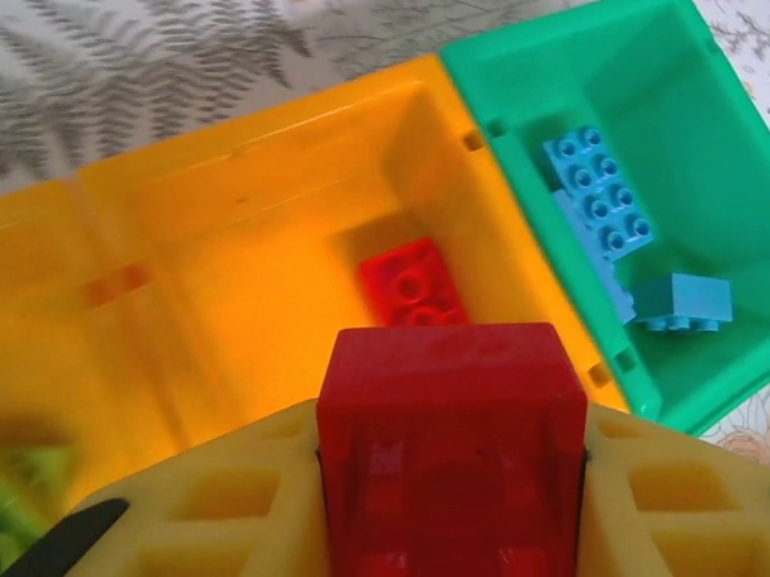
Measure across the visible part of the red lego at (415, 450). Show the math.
Actual size ≈ 3.2 cm
Edge pixels: (321, 450), (584, 450)
Size in the image = 584 - 321 = 263 px
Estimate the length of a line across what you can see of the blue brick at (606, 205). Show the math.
Actual size ≈ 6.3 cm
Edge pixels: (568, 133), (630, 252)
Size in the image = √((630 - 568)² + (252 - 133)²) = 134 px
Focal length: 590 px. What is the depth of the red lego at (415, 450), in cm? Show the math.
Distance from the camera = focal length · actual size / size in the image = 590 · 3.2 / 263 = 7.2 cm
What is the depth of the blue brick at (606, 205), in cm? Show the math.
Distance from the camera = focal length · actual size / size in the image = 590 · 6.3 / 134 = 27.7 cm
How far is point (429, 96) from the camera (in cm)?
20.1
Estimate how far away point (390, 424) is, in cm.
7.0
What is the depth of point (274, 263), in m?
0.242
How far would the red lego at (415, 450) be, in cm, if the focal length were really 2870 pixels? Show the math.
Distance from the camera = focal length · actual size / size in the image = 2870 · 3.2 / 263 = 34.9 cm
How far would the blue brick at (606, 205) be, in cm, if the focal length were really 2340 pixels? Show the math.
Distance from the camera = focal length · actual size / size in the image = 2340 · 6.3 / 134 = 110.0 cm
